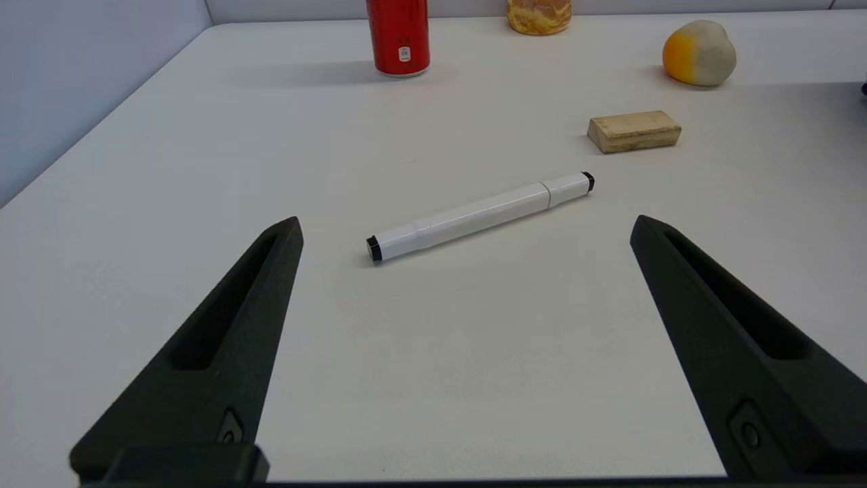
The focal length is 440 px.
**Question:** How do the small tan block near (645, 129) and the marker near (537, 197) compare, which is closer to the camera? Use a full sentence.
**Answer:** Comparing the small tan block near (645, 129) and the marker near (537, 197), the smaller distance from the camera belongs to the marker.

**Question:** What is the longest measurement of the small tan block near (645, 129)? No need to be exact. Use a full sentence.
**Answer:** The length of the small tan block near (645, 129) is about 7 cm.

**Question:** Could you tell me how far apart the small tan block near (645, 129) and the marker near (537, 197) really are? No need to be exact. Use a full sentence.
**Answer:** Between the small tan block near (645, 129) and the marker near (537, 197), the distance is 12 cm.

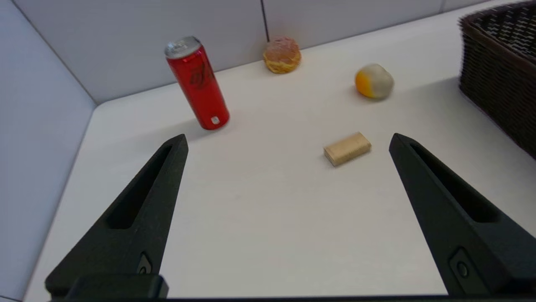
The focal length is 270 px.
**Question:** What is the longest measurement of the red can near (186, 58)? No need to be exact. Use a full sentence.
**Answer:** The length of the red can near (186, 58) is about 15 cm.

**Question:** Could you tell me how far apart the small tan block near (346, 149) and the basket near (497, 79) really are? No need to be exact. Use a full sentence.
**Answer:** Between the small tan block near (346, 149) and the basket near (497, 79), the distance is 22 cm.

